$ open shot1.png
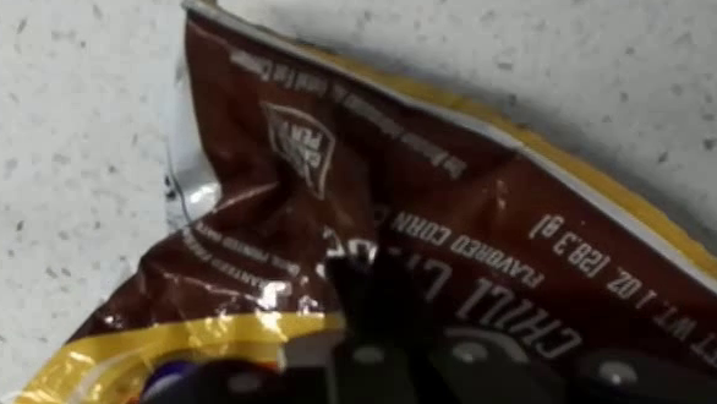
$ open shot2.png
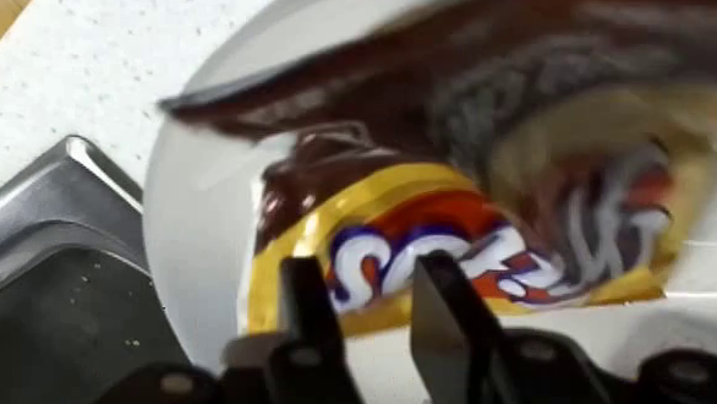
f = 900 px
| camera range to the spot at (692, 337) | 26 cm |
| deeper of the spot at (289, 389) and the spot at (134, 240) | The spot at (134, 240) |
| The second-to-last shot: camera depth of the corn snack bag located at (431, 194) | 16 cm |
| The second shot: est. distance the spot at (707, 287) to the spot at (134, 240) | 21 cm |
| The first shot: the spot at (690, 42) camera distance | 18 cm |
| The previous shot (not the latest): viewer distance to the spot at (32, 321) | 21 cm |
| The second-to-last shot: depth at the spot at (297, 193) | 16 cm |
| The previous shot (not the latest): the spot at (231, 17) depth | 17 cm |
